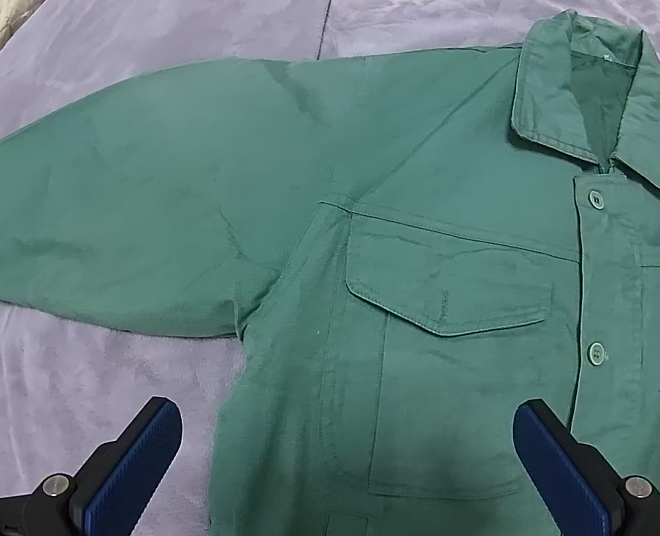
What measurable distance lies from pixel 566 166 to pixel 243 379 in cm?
27.0

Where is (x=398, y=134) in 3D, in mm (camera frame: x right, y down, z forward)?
(48, -94, 265)

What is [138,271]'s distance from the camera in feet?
0.790

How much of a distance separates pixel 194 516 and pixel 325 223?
0.212m

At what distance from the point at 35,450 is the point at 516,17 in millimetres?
560

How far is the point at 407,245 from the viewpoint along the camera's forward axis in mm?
247

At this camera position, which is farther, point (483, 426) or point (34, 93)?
point (34, 93)

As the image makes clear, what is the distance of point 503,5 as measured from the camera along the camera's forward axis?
0.295 m

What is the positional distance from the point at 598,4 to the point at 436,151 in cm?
30.1

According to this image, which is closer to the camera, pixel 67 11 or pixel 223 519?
pixel 223 519

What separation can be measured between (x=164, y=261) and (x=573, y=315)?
0.886 ft

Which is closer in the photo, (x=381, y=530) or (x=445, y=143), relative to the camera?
(x=381, y=530)

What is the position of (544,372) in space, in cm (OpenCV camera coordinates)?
(13.5, 6.5, 21.7)

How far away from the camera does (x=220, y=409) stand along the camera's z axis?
21.5 centimetres

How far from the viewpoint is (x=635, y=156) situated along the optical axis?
23.8 cm

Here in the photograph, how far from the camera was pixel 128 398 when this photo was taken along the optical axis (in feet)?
0.760

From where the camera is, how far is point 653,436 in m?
0.191

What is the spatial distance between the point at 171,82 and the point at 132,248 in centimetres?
13.7

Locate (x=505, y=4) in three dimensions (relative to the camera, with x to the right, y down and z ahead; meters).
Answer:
(0.167, -0.258, 0.295)

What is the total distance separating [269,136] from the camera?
0.256m

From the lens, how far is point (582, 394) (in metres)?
0.208
